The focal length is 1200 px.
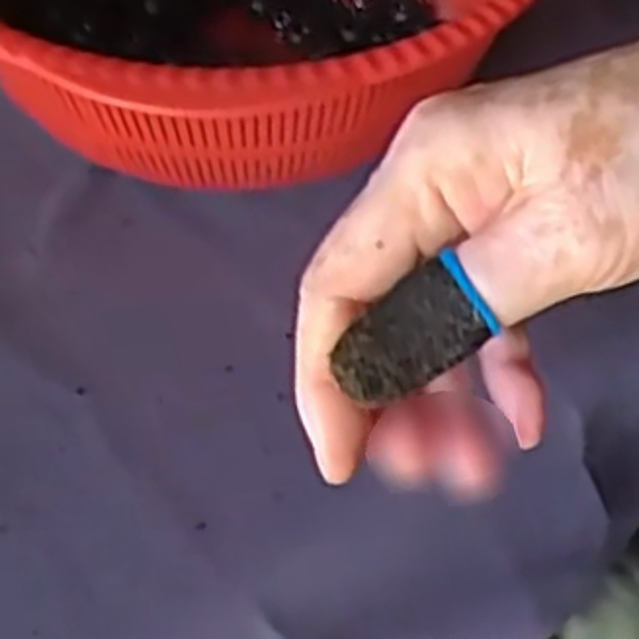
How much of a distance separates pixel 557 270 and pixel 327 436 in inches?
2.55

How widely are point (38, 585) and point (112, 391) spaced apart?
0.068 meters

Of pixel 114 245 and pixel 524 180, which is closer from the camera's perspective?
pixel 524 180

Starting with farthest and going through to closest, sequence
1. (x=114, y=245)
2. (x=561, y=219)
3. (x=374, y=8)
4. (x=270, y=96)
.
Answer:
(x=374, y=8) → (x=114, y=245) → (x=270, y=96) → (x=561, y=219)

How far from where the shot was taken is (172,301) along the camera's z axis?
40.6 cm

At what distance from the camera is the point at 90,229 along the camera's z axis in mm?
426

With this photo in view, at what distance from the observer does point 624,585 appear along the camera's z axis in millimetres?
456

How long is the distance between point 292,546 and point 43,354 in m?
0.106

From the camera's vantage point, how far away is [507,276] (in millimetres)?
250

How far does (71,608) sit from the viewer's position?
0.337 m

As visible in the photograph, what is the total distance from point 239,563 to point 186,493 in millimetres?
29

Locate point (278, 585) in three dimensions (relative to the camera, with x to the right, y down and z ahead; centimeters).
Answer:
(-1.1, 7.5, 34.6)

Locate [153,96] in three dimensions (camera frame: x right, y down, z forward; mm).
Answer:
(-46, -63, 342)

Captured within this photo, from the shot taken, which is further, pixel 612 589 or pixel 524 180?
pixel 612 589

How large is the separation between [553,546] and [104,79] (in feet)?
0.733

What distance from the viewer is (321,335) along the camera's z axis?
26.7cm

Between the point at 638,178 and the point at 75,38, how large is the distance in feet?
0.890

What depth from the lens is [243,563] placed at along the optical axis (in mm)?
345

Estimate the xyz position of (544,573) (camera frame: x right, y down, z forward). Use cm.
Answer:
(8.0, 9.1, 42.6)

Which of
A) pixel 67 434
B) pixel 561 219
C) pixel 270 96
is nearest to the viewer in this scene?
pixel 561 219

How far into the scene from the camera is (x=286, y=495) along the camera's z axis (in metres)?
0.356

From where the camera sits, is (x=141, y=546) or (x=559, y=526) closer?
(x=141, y=546)

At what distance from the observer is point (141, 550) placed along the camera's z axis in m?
0.349
